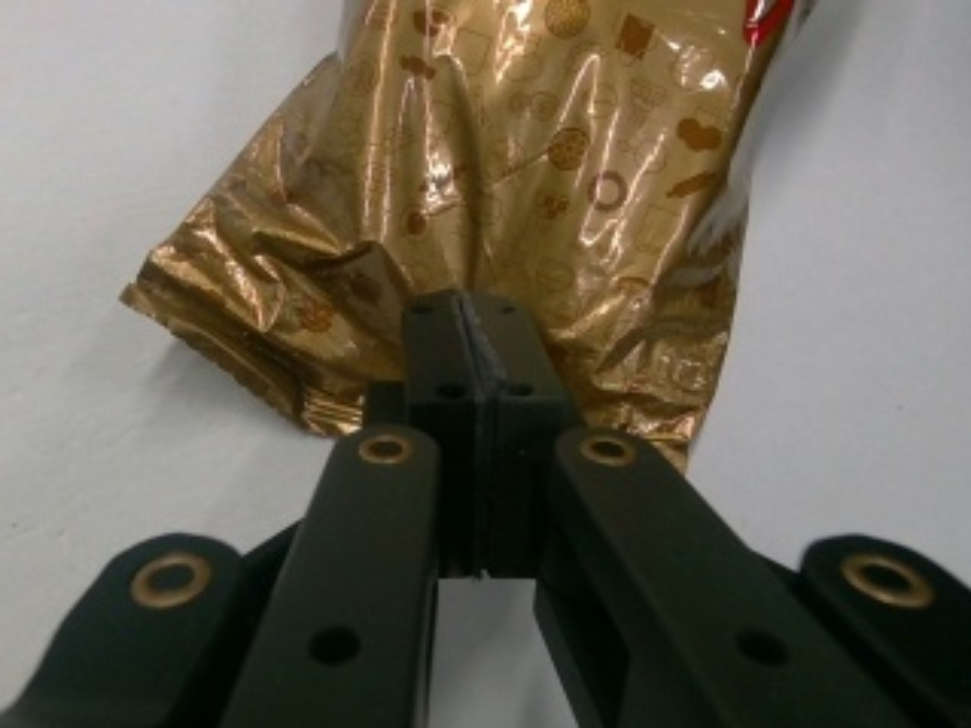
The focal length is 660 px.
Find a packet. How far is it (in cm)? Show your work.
Location: (491, 153)
Opposite edges: (214, 187), (742, 233)
Apparent span = √((742 - 214)² + (233 - 187)²) = 530 px
Actual span ≈ 8.0 cm
Depth = focal length · actual span / apparent span = 660 · 8.0 / 530 = 10.0 cm
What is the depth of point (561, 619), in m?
0.074
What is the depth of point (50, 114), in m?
0.137
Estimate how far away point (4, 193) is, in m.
0.128
